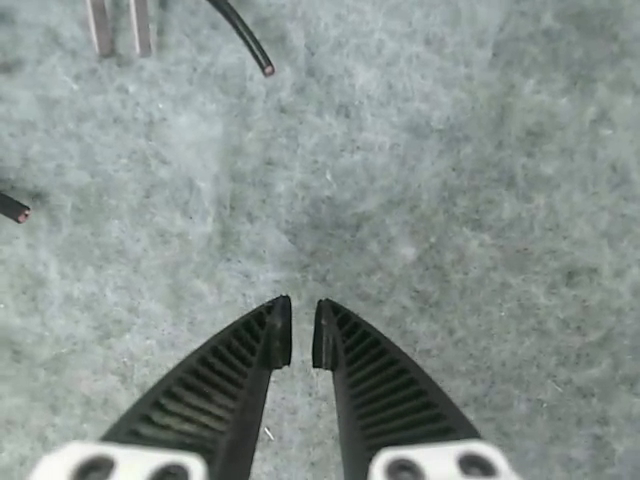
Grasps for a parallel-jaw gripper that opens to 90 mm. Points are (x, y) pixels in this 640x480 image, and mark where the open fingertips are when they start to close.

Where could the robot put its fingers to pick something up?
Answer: [[192, 101], [328, 9]]

